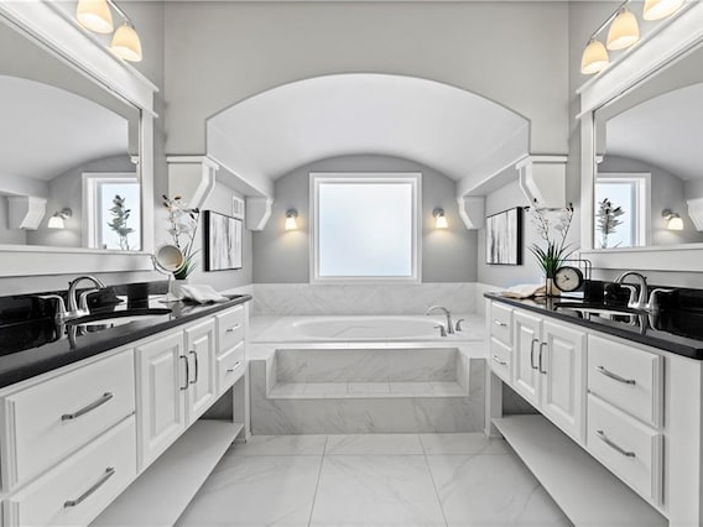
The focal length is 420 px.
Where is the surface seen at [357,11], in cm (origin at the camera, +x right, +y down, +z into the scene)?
(4, -166, 279)

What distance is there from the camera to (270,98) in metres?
2.98

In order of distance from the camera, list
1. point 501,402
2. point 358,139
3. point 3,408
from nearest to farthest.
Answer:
point 3,408 < point 501,402 < point 358,139

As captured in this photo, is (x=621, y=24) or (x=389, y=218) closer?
(x=621, y=24)

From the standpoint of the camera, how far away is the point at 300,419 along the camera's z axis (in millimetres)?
2799

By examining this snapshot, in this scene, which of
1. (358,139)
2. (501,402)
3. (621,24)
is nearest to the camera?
(621,24)

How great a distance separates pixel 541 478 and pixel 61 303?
2206 millimetres

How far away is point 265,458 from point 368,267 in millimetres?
2819

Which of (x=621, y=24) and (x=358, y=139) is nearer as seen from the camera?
(x=621, y=24)

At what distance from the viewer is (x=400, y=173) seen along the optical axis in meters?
4.82

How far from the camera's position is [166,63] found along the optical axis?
2.83 metres

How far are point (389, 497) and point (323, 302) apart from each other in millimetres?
2910

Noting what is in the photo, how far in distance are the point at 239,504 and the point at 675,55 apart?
2893 millimetres

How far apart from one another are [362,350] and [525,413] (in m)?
1.19

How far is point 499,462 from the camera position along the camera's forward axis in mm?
2386

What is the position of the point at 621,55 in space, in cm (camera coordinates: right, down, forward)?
(145, -112, 222)

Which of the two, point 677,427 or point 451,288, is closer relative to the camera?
point 677,427

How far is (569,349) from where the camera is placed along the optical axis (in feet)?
5.46

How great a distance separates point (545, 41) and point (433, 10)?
771 millimetres

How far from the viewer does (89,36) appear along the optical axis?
2023mm

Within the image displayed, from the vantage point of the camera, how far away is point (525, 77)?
2798 millimetres

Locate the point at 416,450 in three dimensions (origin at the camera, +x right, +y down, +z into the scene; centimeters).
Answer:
(39, 113, 254)

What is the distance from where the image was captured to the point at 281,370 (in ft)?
10.2
